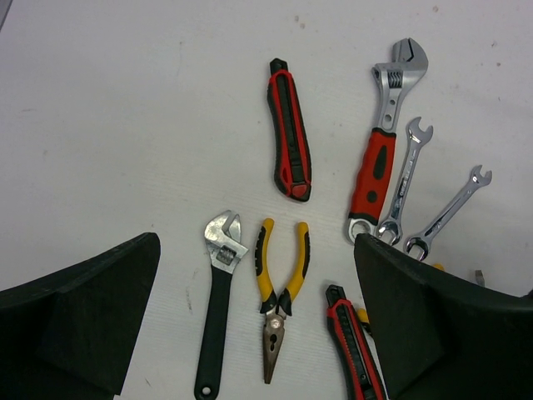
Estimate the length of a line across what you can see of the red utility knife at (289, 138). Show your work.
Actual size: about 15.3 cm
Edge pixels: (283, 61), (295, 199)
Apparent size = sqrt((295 - 283)^2 + (199 - 61)^2) = 139 px
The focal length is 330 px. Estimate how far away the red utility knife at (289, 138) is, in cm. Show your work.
Depth = focal length * actual size / apparent size = 330 * 15.3 / 139 = 36.3 cm
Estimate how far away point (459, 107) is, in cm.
39.7
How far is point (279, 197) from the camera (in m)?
0.35
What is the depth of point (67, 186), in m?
0.33
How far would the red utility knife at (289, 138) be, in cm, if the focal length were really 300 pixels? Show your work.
Depth = focal length * actual size / apparent size = 300 * 15.3 / 139 = 33.0 cm
